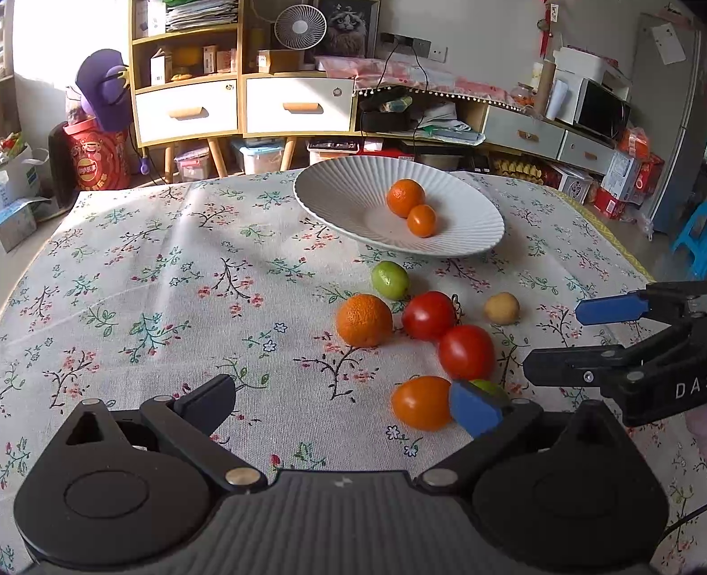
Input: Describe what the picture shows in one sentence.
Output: A black gripper reaches over a table with a floral tablecloth, where small fruits and tomatoes lie near a white ribbed dish.
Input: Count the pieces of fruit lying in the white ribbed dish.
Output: There are two pieces in the dish.
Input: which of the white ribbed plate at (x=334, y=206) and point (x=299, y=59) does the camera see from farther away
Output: point (x=299, y=59)
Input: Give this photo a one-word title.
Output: Produce
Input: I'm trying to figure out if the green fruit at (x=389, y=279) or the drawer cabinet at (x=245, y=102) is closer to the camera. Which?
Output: the green fruit
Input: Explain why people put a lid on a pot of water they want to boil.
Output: A lid traps heat and steam, so the water boils sooner.
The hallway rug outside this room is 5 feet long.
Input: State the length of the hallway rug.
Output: 5 feet
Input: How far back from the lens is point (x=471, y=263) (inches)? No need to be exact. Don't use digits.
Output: twelve inches
